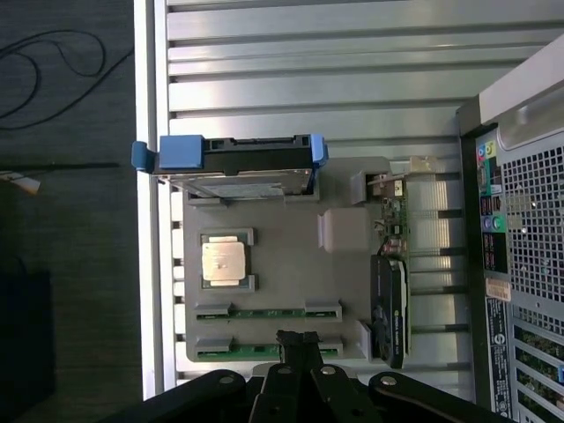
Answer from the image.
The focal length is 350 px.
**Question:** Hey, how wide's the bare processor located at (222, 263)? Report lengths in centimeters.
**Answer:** Approximately 4.4 centimeters.

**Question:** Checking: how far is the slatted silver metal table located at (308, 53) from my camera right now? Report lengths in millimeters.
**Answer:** Approximately 378 millimeters.

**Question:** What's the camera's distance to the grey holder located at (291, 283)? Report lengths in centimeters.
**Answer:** Approximately 35.6 centimeters.

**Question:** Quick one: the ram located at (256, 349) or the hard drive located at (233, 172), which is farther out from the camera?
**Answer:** The ram.

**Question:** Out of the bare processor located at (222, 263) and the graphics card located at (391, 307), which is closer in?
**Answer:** The graphics card.

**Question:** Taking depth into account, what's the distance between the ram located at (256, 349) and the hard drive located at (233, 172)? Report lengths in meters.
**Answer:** Approximately 0.207 meters.

